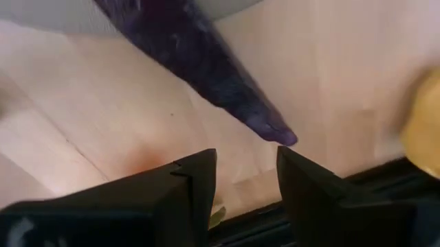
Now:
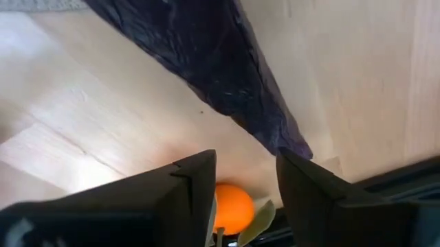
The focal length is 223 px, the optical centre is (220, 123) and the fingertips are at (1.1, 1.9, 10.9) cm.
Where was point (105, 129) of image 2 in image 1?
[92, 121]
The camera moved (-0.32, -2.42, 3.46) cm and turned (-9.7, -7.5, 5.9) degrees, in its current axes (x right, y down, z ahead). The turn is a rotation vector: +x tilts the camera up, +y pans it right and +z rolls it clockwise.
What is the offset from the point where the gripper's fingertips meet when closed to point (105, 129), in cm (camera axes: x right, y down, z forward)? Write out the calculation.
Same point in image 1: (92, 121)
Lens distortion: small
Without the rotation = (92, 121) rotated by (9.7, 7.5, -5.9) degrees = (126, 95)
Disparity in y = 95 - 129 = -34 px
Pixels from centre = 95 - 123 = -28 px
Depth = (focal length * move down - pixels from centre * move ahead) / disparity = (223 * (-2.42) - (-28) * 3.46) / (-34) = (-539.66 - (-96.88)) / (-34) = -442.78 / (-34) = 13.0 cm
Right of the camera = (x - centre x) * depth / focal length = (105 - 220) * 13.0 / 223 = -6.7 cm
Down from the camera = (y - centre y) * depth / focal length = (129 - 123) * 13.0 / 223 = 0.3 cm
Offset = (right, down, depth) - fingertips = (-6.7, 0.3, 13.0) - (1.1, 1.9, 10.9) = (-7.8, -1.6, 2.1) cm
Between the fingers? no
